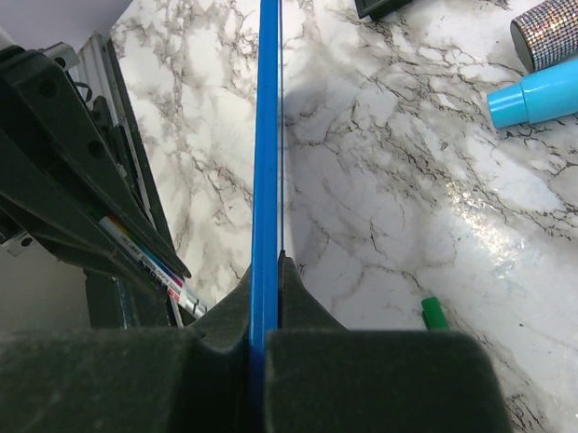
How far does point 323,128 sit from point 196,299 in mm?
210

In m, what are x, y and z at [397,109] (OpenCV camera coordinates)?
(0.091, -0.090, 0.305)

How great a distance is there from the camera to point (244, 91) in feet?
1.367

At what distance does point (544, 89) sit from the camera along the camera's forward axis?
221mm

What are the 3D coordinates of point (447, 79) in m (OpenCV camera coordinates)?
(0.126, -0.109, 0.288)

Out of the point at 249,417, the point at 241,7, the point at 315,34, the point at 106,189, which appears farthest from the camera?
the point at 241,7

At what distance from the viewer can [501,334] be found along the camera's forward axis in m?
0.223

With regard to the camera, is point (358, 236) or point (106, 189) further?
point (358, 236)

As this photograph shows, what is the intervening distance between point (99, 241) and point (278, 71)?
12.5cm

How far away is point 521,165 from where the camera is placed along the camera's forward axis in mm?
243

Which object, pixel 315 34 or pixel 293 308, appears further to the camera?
pixel 315 34

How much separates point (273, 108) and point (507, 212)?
0.207 metres

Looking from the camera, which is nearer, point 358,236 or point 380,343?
point 380,343

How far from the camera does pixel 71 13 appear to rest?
662 millimetres

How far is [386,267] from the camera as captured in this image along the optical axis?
274 mm

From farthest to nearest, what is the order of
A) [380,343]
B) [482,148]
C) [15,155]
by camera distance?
[482,148] > [15,155] > [380,343]

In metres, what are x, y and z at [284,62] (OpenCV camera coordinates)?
(-0.004, -0.166, 0.394)

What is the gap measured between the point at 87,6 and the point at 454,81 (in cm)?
68.6

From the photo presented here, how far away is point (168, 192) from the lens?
0.442m

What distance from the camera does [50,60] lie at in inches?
6.35

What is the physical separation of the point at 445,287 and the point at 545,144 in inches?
4.52

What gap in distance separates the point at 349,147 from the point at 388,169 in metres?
0.044

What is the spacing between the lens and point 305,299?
0.098 m
